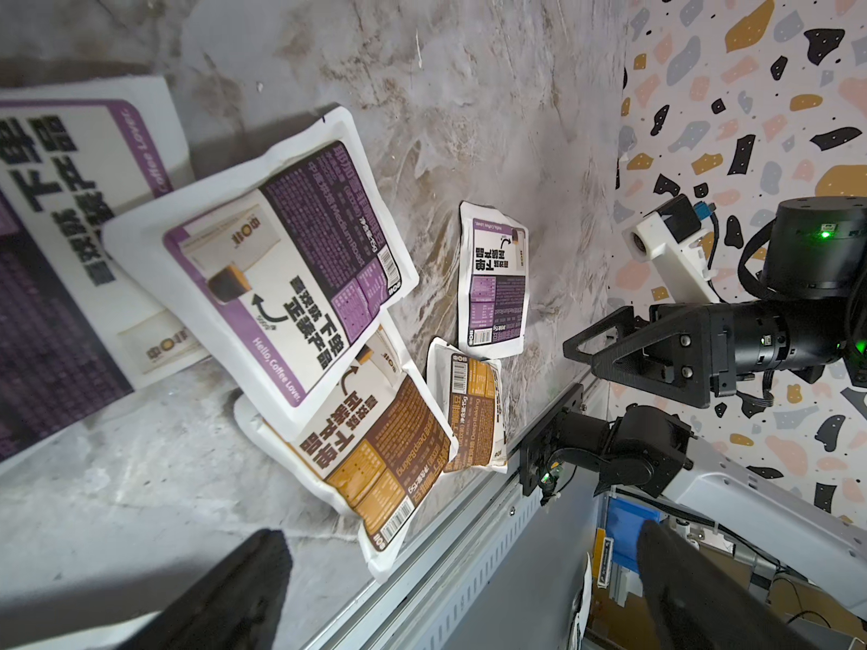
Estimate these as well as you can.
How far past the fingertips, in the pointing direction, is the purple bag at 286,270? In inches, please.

3.5 in ahead.

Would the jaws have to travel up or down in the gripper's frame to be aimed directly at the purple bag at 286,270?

The gripper should go up.

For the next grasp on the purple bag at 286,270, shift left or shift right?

Looks like left.

